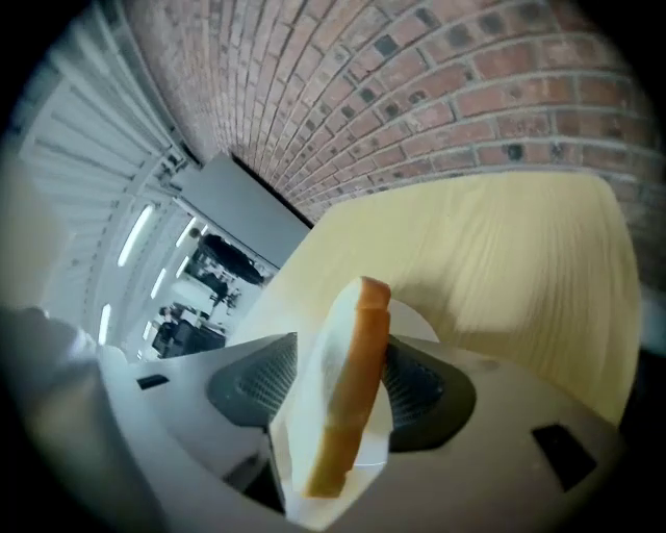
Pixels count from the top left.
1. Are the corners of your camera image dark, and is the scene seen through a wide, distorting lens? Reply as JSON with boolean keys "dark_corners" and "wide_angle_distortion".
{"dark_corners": true, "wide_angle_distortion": true}
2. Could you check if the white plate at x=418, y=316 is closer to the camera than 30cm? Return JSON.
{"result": true}
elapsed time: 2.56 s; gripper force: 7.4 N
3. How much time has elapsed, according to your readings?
2.56 seconds
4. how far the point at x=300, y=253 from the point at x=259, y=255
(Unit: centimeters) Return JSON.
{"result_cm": 107.0}
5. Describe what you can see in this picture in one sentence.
A gripper holds what looks like a slice of bread above a pale wooden surface beside a brick wall, with a room lit by strip lights in the background.
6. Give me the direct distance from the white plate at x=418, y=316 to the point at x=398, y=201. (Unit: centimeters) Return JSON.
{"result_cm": 22.7}
